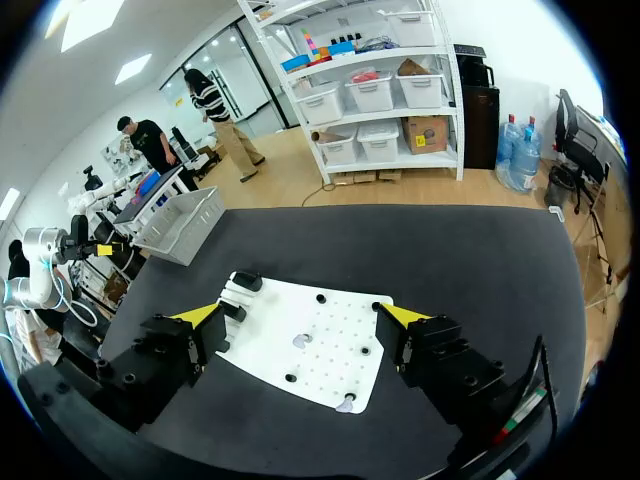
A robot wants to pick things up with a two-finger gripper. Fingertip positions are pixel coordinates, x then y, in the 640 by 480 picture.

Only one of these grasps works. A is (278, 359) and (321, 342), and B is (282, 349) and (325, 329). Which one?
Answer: B

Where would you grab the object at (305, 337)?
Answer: [[300, 331], [308, 352]]

